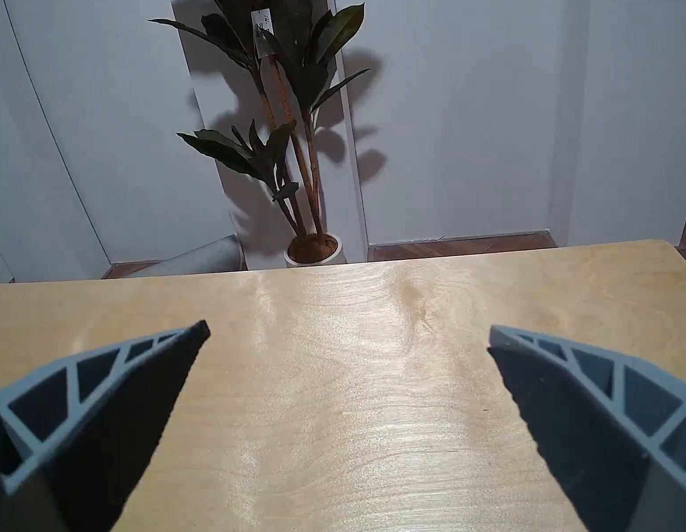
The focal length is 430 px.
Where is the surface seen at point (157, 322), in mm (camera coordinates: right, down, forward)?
(-233, 74, 540)

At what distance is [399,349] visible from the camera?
1.485 ft

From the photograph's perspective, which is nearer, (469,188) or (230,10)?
(230,10)

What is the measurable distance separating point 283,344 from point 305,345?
0.026m

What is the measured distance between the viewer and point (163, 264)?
161.7cm

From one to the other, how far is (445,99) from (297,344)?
4.349 feet

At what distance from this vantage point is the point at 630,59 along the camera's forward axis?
1.196m

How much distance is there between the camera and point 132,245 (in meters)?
2.044

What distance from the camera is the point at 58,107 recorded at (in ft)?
5.379

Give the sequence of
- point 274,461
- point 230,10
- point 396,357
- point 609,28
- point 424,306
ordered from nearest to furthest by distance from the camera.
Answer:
point 274,461
point 396,357
point 424,306
point 230,10
point 609,28

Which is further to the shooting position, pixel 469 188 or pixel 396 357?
pixel 469 188

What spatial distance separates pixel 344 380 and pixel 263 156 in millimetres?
906

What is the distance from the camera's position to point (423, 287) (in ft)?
1.700

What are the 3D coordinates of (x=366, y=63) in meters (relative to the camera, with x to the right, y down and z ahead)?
(0.084, -0.725, 1.468)

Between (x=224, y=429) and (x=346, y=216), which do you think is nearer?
(x=224, y=429)

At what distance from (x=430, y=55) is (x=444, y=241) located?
788mm

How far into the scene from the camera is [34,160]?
5.339 feet

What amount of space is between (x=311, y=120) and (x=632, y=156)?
3.729 feet

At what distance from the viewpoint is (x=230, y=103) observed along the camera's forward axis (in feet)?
4.598

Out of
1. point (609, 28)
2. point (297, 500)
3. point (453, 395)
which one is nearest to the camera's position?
point (297, 500)

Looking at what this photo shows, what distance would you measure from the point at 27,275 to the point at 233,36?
1622 mm

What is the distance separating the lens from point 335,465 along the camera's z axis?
0.366 metres

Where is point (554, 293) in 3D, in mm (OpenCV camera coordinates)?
(239, 34, 476)
